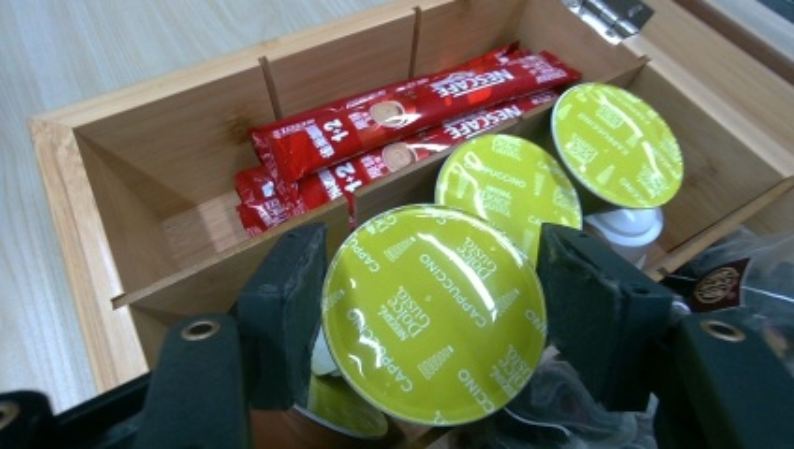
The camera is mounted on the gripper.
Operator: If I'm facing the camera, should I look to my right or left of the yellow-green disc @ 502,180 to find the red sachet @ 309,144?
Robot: right
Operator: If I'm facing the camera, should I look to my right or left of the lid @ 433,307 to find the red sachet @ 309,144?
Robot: right
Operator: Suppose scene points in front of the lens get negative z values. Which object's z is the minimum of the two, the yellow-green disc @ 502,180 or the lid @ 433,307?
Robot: the yellow-green disc
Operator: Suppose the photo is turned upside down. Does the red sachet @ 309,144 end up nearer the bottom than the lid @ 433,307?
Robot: yes
